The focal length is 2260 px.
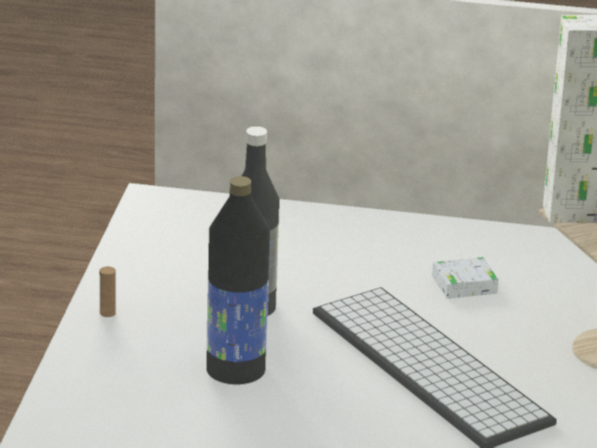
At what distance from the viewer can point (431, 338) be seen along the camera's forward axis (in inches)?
133.59

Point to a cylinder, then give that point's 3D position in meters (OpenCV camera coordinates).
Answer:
(107,291), at (-0.289, 0.102, 3.426)

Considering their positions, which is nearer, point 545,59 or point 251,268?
point 251,268

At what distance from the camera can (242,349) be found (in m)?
3.265

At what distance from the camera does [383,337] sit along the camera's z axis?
11.125 ft

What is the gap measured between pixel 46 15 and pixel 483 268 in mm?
3394

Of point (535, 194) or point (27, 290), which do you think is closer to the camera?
point (535, 194)

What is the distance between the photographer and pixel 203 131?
159.84 inches

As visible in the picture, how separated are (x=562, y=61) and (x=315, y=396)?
1.959 ft

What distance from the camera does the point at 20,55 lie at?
6.462 m

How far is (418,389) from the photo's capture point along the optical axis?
10.733 ft

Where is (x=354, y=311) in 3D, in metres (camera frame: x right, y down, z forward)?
(0.085, 0.134, 3.461)

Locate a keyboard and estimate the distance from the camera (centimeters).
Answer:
[435,368], 331.9 centimeters

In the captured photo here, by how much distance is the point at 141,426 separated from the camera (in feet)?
10.461

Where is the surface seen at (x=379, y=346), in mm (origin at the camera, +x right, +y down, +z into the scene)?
(120, 183, 3367)

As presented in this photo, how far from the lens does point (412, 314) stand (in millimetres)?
3454

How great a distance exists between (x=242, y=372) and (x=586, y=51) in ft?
2.221

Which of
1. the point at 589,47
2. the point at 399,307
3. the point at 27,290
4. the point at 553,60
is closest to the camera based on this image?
the point at 589,47

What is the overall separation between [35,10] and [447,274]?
3439mm
